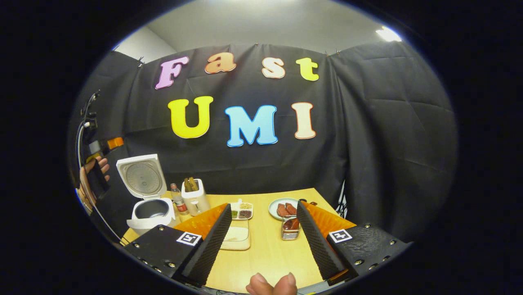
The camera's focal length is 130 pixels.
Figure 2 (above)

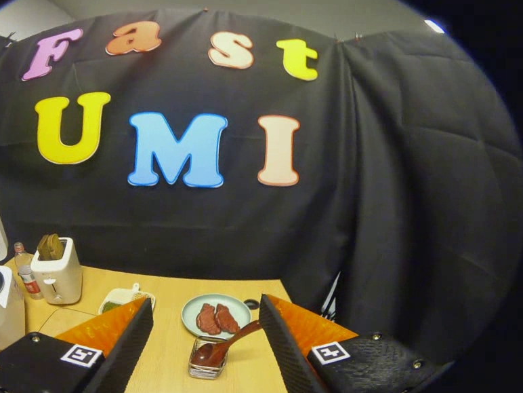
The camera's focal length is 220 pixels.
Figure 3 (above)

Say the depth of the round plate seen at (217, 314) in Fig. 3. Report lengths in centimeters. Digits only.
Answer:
51.7
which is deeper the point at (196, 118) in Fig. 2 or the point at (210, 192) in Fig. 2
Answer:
point at (210, 192) in Fig. 2
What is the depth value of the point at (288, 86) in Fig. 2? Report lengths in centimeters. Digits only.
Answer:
86.2
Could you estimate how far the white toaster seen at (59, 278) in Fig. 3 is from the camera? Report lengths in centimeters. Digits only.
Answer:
34.6
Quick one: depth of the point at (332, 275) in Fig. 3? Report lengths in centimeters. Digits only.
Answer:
85.7
